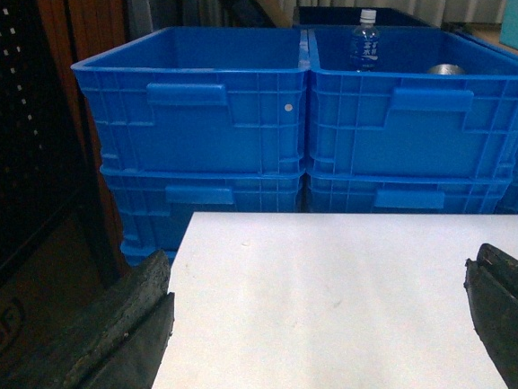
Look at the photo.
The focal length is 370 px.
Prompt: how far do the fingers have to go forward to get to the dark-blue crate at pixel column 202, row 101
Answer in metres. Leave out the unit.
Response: 0.379

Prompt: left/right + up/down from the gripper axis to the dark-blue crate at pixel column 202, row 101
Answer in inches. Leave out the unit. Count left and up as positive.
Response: [4.7, -3.1]

